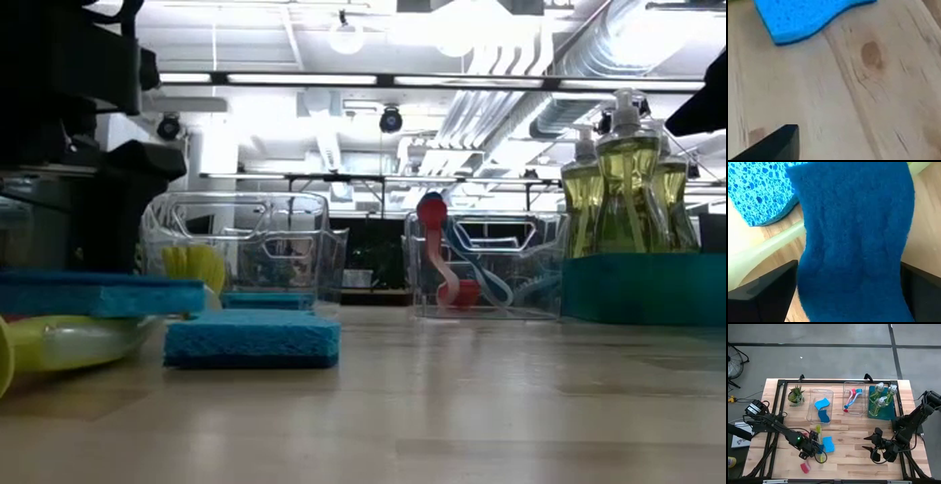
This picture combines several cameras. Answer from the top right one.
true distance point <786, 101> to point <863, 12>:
11.4 centimeters
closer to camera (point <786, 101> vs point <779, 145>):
point <779, 145>
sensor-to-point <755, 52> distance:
31.7 centimeters
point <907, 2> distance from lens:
32.7 centimeters
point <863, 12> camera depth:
32.8 centimeters
